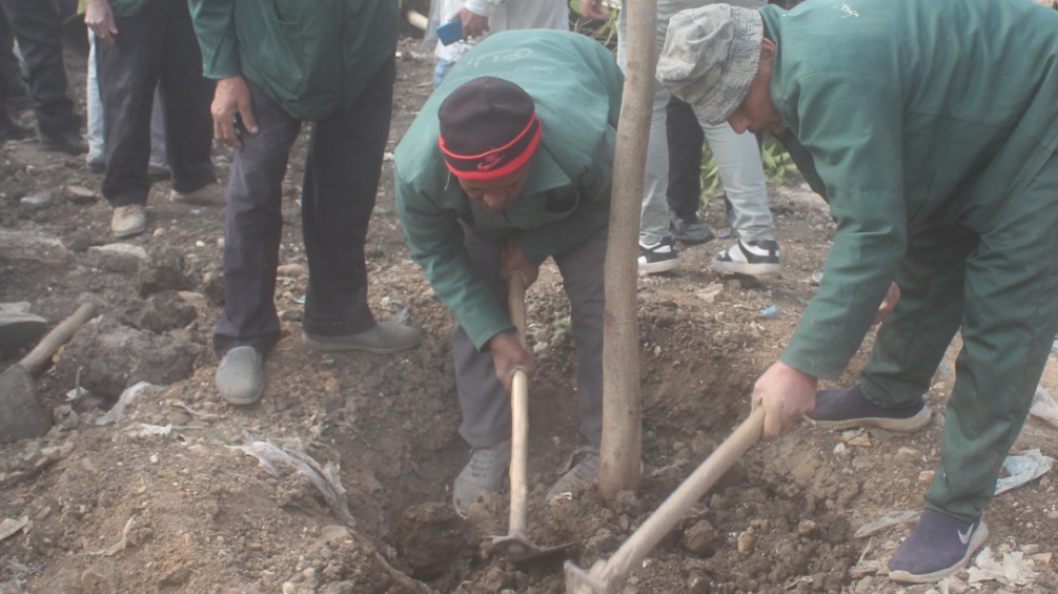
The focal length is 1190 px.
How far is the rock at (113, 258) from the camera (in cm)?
486.3
